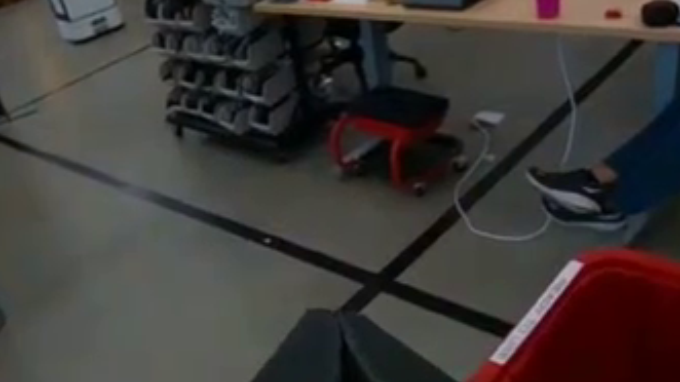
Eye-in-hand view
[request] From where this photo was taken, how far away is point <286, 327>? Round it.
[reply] 219 centimeters
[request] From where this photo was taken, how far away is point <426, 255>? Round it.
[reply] 242 centimeters
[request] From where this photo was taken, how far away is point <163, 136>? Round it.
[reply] 376 centimeters
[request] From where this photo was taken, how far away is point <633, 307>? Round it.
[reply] 64 centimeters
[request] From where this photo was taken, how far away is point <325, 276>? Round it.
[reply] 240 centimeters
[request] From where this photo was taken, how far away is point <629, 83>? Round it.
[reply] 339 centimeters
